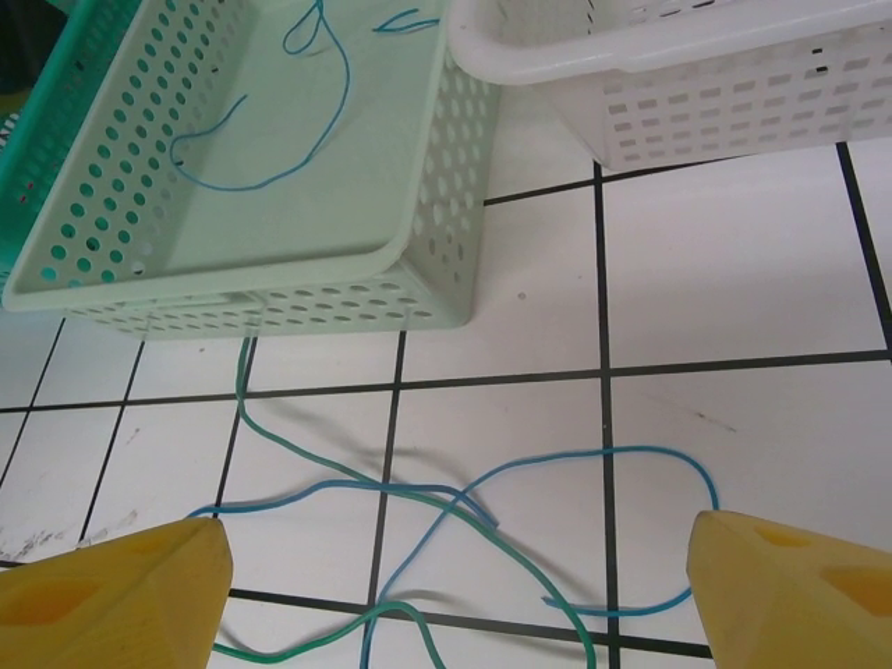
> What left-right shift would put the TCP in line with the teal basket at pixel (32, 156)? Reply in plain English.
Taken left-right from the claw, the teal basket at pixel (32, 156) is located 10.0 inches to the left.
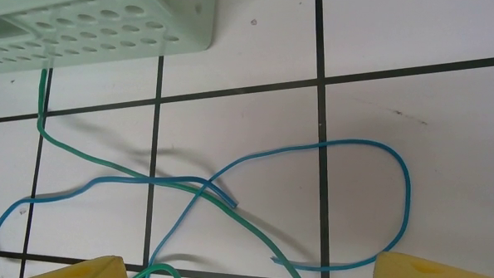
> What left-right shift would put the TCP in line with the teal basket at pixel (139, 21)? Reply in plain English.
Taken left-right from the claw, the teal basket at pixel (139, 21) is located 2.1 inches to the left.
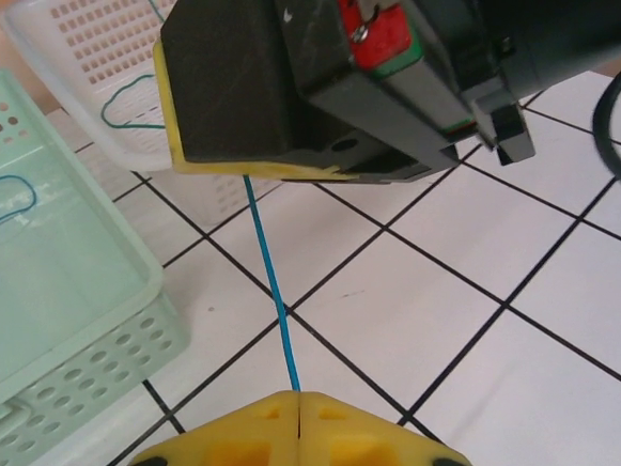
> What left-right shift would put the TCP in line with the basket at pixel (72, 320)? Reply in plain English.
Taken left-right from the claw, the basket at pixel (72, 320) is located 6.4 inches to the left.
